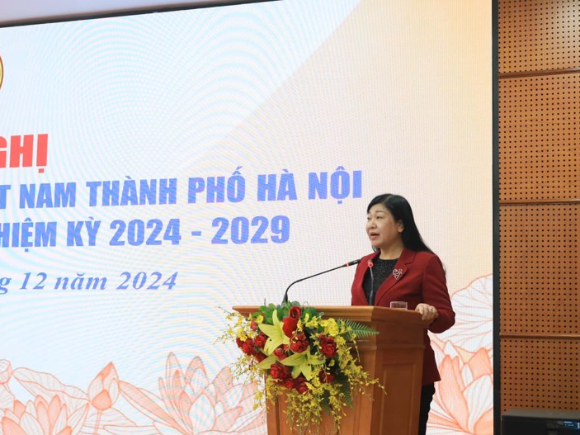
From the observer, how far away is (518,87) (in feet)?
15.1

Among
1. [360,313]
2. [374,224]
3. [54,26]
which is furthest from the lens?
[54,26]

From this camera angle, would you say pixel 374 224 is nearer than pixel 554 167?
Yes

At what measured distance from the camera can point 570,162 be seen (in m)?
4.48

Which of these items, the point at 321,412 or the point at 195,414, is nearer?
the point at 321,412

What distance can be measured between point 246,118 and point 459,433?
2.17 meters

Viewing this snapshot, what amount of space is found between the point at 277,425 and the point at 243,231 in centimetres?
221

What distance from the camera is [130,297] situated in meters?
5.03

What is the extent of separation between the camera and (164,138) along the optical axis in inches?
201

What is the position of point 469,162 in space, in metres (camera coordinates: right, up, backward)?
(0.99, 0.30, -4.56)

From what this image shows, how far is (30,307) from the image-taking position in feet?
17.0

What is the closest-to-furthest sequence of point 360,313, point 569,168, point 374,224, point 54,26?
1. point 360,313
2. point 374,224
3. point 569,168
4. point 54,26

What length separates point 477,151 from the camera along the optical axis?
4.56 m

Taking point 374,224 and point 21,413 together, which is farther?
point 21,413

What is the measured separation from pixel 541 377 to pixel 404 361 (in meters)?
1.77

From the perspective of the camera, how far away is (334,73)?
4.85 meters

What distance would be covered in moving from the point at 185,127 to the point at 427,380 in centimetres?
249

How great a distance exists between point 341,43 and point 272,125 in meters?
0.62

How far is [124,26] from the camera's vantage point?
5.32 metres

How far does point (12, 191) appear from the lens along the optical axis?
17.4 feet

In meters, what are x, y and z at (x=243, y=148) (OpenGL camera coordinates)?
(-0.28, 0.41, -4.96)

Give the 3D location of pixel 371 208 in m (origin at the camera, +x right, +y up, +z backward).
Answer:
(0.37, 0.04, -3.76)

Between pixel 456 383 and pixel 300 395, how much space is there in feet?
6.71
